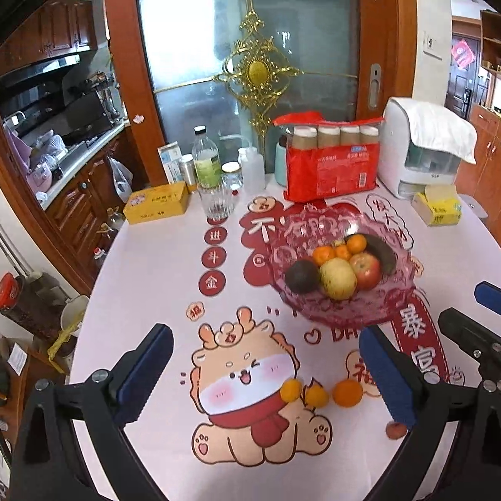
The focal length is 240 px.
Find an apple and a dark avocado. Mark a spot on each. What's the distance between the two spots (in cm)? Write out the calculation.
Apple: at (366, 265), depth ≈ 39.1 cm
Dark avocado: at (302, 277), depth ≈ 36.3 cm
Difference in the image plane ≈ 12.3 cm
Depth difference = 39.1 - 36.3 = 2.8 cm
Distance = √(difference in the image plane² + depth difference²) = √(12.3² + 2.8²) = 12.6 cm
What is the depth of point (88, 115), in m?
1.274
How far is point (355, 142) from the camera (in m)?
0.524
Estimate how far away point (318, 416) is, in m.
0.290
